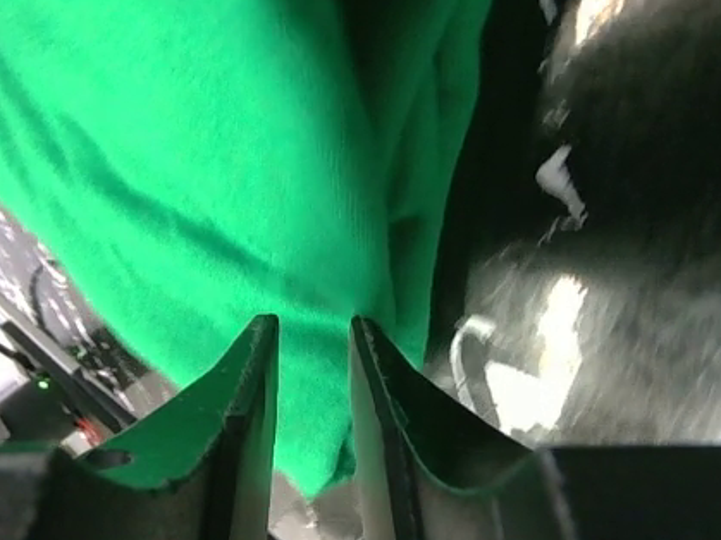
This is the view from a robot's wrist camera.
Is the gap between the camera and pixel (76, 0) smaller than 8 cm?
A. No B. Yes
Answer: A.
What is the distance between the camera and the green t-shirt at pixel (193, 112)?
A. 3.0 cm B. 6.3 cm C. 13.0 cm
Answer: C.
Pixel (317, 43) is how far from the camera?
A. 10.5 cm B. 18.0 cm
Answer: A.
